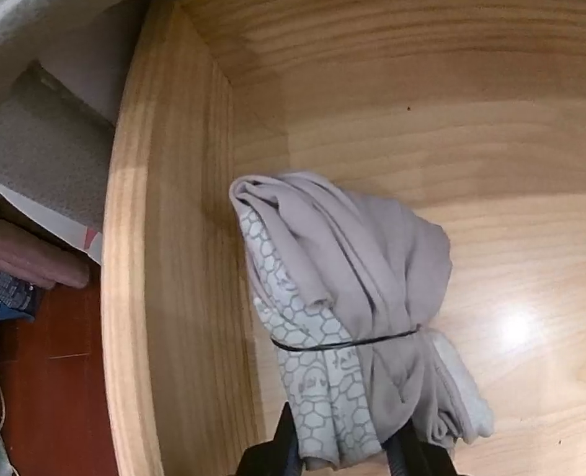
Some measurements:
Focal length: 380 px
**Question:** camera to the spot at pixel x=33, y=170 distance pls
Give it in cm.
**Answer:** Estimated at 10.3 centimetres.

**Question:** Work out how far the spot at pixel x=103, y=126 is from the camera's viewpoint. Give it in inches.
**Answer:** The camera is 4.8 inches from the spot at pixel x=103, y=126.

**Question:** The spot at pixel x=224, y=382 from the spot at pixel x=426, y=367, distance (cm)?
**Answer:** approx 7.1 centimetres

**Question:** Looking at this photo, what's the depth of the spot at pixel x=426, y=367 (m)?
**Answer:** Its depth is about 0.099 metres.

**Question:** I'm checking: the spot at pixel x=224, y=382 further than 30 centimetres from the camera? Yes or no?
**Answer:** no

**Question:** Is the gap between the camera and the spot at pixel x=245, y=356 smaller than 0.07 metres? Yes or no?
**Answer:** no

